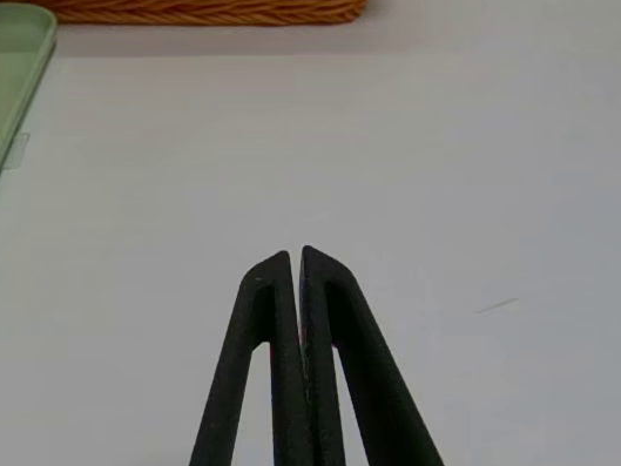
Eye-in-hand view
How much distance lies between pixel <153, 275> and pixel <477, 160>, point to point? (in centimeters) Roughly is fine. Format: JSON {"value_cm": 16}
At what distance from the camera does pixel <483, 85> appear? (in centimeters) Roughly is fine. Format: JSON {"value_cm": 42}
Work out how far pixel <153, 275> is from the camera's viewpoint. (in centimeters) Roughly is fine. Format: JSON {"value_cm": 28}
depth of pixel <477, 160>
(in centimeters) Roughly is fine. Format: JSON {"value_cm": 36}
